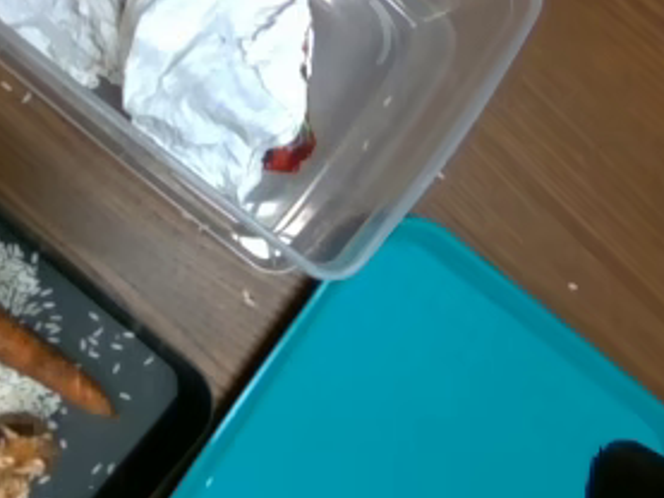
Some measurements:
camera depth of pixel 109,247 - 41.5 cm
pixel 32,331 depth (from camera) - 39.9 cm
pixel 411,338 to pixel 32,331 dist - 22.3 cm
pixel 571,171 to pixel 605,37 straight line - 9.1 cm
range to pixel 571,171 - 52.7 cm
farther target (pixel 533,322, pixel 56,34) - pixel 533,322
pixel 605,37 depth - 52.9 cm
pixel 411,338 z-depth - 48.8 cm
